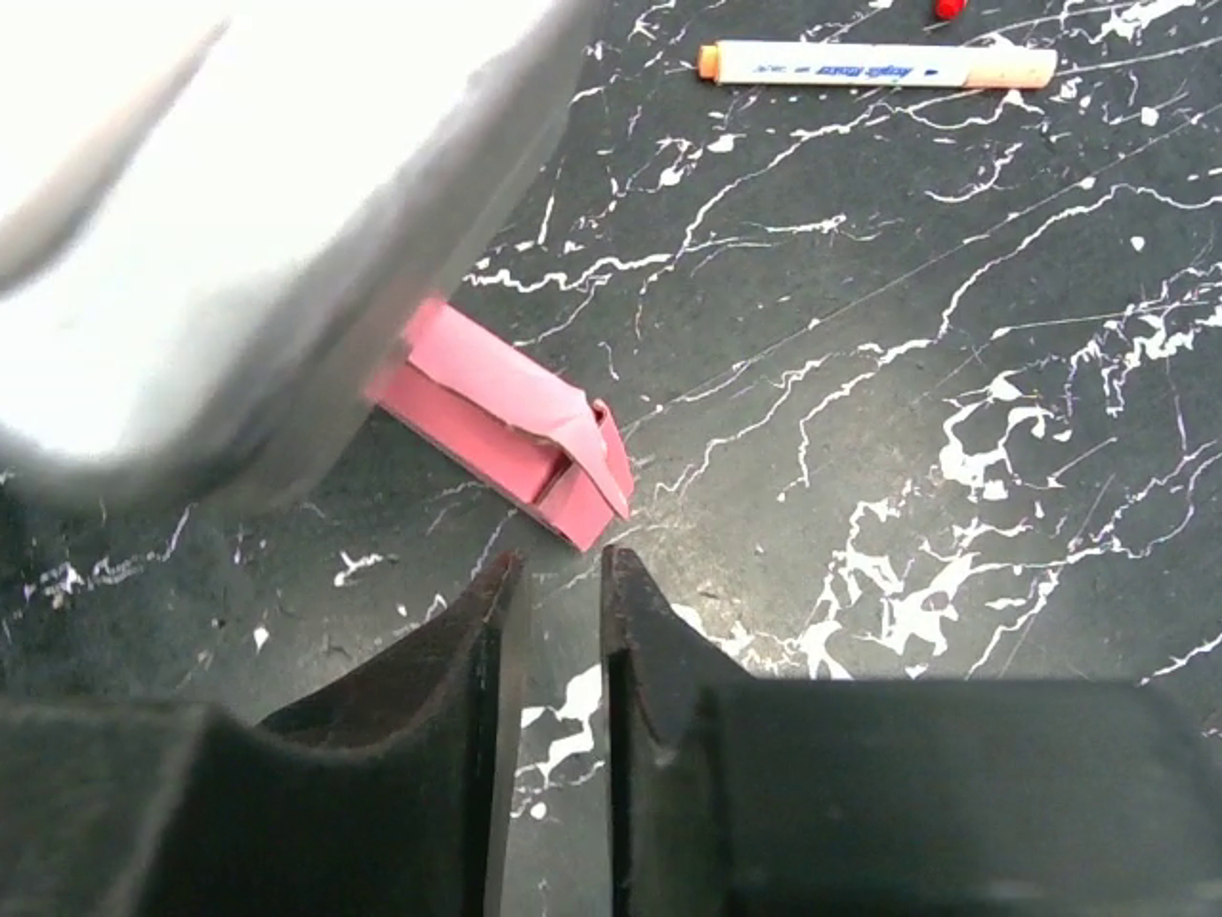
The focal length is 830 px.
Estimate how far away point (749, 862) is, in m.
0.030
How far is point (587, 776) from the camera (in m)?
0.245
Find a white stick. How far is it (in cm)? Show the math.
Position in the image: (736, 62)
Opposite edges: (699, 61), (1054, 68)
Apparent span = √((1054 − 699)² + (68 − 61)²) = 355 px
Real span ≈ 12.3 cm
Distance = focal length × real span ÷ apparent span = 830 × 12.3 ÷ 355 = 28.8 cm
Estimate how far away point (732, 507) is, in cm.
26.0
